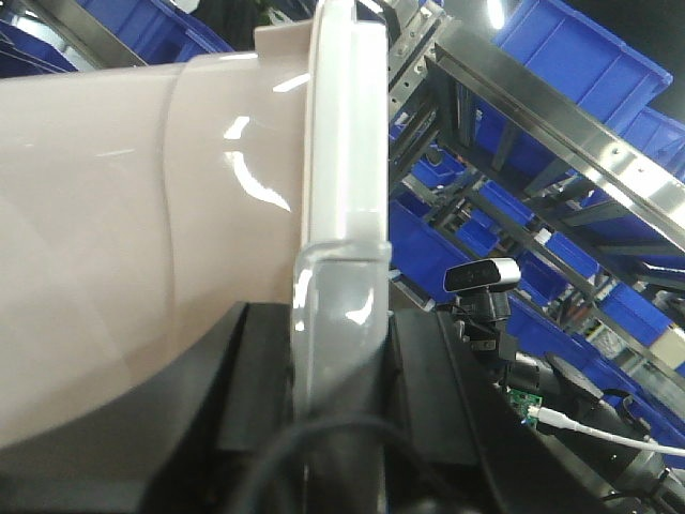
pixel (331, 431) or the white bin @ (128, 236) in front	pixel (331, 431)
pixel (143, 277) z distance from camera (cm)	13.8
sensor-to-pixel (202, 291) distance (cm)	13.3
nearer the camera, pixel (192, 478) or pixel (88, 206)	pixel (192, 478)
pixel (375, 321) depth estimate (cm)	9.6
